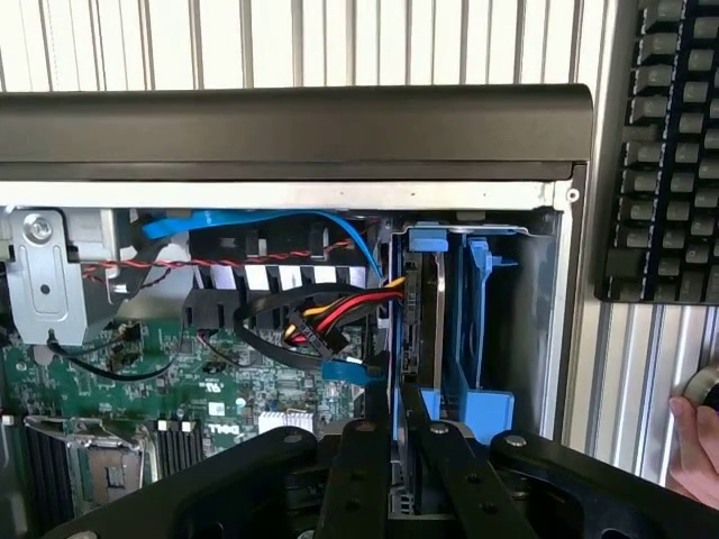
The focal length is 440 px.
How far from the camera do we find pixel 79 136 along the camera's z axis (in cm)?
18.2

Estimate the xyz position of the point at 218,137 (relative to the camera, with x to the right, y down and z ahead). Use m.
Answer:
(-0.057, -0.055, 0.177)

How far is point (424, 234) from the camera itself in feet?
0.63

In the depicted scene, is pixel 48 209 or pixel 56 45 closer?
pixel 48 209

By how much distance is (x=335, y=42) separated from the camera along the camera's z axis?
334mm

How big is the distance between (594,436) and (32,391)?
48.9 centimetres

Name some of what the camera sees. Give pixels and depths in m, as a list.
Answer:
- disk (426,325): 0.204 m

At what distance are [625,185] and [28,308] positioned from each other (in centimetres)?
40.3

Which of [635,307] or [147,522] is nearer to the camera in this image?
[147,522]

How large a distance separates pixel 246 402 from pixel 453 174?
10.86 inches

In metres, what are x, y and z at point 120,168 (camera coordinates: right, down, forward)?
(-0.100, -0.044, 0.184)

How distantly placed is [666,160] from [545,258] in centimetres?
17.1

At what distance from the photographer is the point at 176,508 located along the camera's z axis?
77mm

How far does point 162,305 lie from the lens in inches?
14.47

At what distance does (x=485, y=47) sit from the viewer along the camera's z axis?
0.33m

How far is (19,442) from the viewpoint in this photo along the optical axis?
15.25 inches

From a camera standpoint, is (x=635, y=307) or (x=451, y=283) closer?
(x=451, y=283)

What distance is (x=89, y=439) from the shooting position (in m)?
0.38
